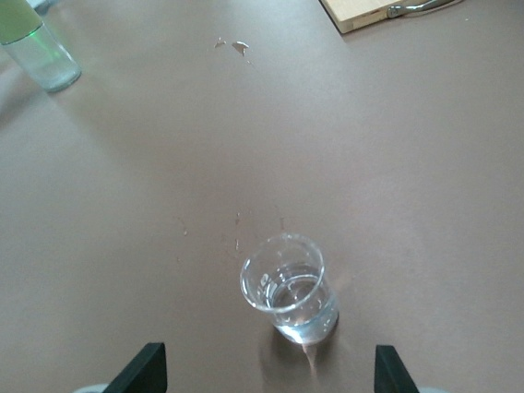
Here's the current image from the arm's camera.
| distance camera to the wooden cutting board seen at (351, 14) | 44.5 cm |
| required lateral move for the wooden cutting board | Right |
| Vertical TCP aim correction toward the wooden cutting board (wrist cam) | Up |
